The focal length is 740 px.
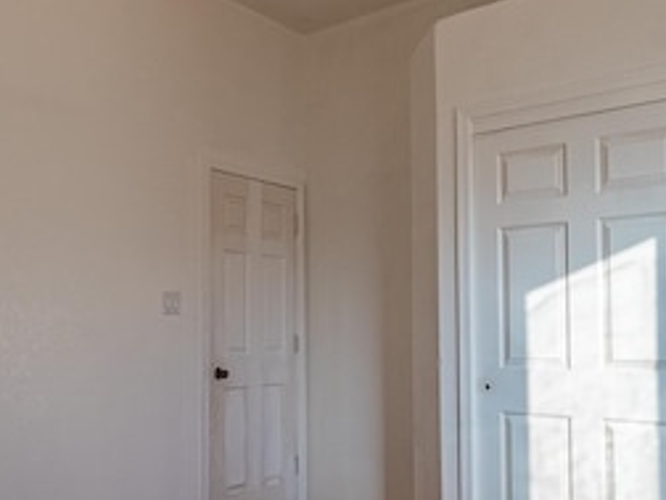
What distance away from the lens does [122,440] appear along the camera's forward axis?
3.48 meters

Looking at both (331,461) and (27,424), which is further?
(331,461)

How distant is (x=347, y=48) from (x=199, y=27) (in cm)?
100

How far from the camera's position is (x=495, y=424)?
3160 mm

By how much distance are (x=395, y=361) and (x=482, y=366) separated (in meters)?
1.17

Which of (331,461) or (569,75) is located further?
(331,461)

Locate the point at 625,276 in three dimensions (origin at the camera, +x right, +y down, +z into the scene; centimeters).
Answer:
(112, 11, 294)

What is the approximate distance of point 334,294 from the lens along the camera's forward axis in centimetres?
461

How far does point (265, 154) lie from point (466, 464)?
7.41ft

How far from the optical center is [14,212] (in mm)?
3152

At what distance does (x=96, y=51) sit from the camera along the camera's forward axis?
11.8 feet

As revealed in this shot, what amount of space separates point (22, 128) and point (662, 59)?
2618 millimetres

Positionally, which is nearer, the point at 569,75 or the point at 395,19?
the point at 569,75

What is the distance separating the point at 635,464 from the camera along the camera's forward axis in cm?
285

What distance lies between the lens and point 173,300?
3.82 meters

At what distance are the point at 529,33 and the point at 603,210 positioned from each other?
811mm

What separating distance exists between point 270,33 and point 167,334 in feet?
6.74

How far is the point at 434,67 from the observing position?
3.54 meters

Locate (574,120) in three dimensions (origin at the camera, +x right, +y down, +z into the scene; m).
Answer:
(0.96, -0.51, 3.10)

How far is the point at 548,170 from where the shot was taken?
3143 millimetres

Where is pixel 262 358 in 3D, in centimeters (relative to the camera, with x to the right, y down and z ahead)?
(-43, 66, 438)
